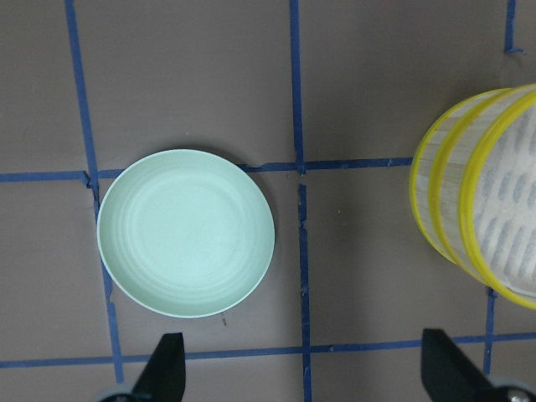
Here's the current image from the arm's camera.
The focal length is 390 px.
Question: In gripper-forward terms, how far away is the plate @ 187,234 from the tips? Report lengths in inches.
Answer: 12.0 in

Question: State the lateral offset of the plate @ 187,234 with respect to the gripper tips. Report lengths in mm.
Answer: Left 114 mm

